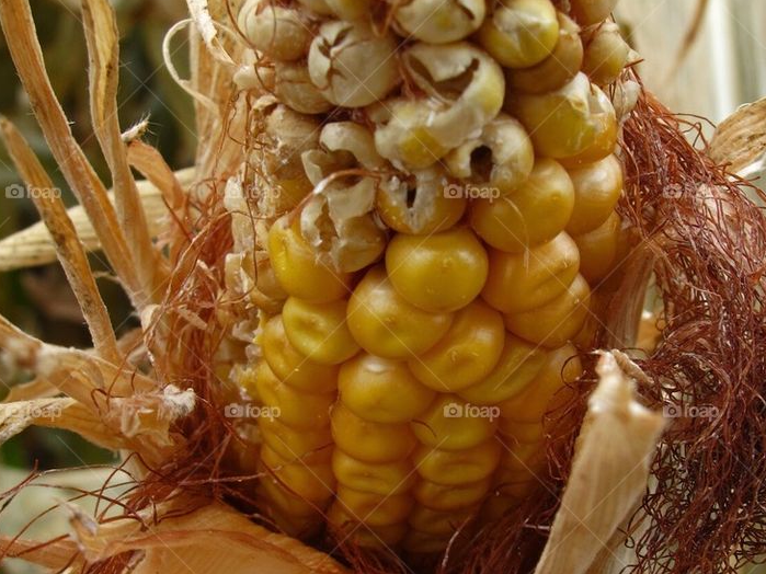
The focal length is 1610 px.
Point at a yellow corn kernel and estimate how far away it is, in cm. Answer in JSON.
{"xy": [527, 209], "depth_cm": 18.7}
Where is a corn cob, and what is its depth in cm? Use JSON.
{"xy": [419, 137], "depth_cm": 18.2}
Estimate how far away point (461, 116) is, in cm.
18.0
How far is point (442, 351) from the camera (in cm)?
19.5
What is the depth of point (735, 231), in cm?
21.8
